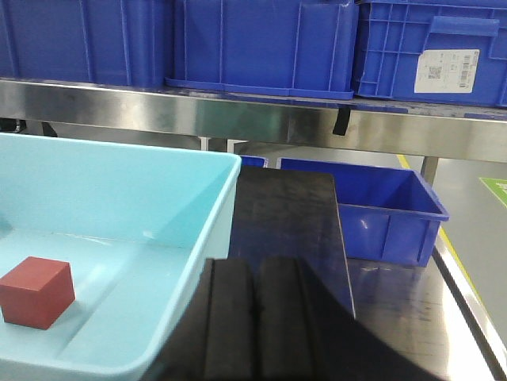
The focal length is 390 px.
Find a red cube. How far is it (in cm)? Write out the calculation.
Location: (36, 293)
Endpoints: (37, 257), (37, 328)
Size in pixels = 328 - 257 = 71 px
Real size: about 5.0 cm
Distance from the camera = focal length * real size / size in pixels = 390 * 5.0 / 71 = 27.5 cm
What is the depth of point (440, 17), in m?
0.649
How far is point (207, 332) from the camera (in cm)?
8.1
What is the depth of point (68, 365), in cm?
14.5
